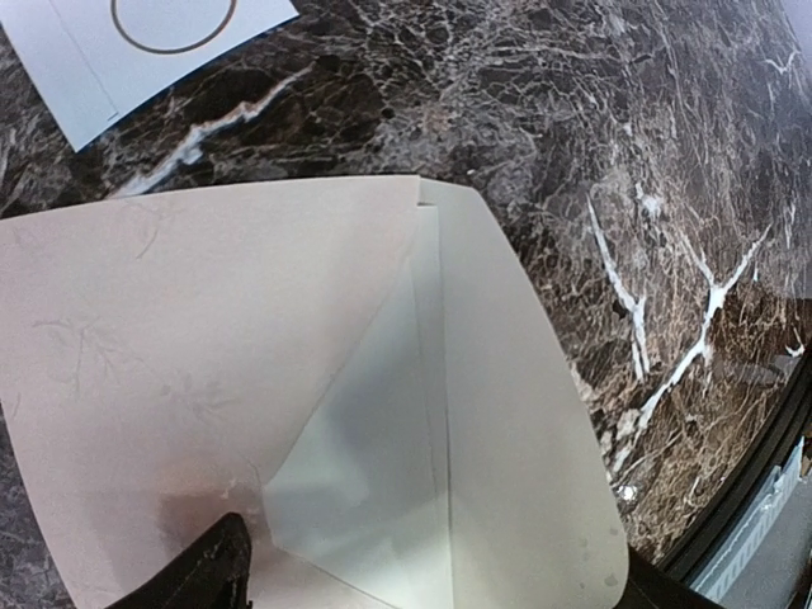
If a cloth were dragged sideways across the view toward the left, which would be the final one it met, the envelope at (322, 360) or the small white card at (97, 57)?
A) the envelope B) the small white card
B)
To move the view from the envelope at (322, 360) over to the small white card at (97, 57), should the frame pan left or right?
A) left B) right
A)
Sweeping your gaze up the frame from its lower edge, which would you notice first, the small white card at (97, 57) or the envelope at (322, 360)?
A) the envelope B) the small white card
A)
